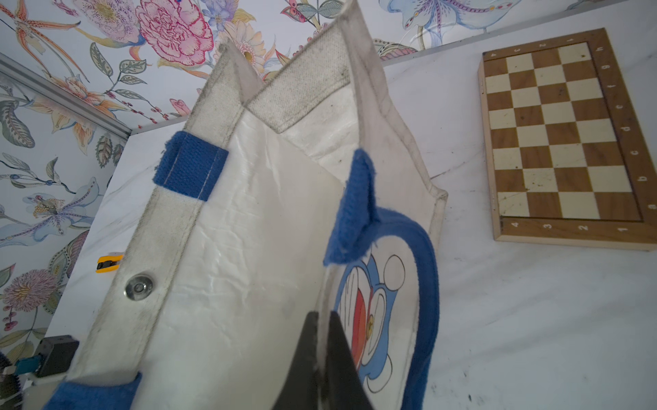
What is the Euclidean distance between the chessboard @ (561, 141) and the spot at (75, 138)? Use mm. Leave out the unit. Answer: 1027
Has the spot at (167, 25) got more than 200 millimeters of space between it and the camera? Answer: yes
Guess how far the chessboard @ (561, 141) is from the lens. Use mm. Leave out the unit. Answer: 249
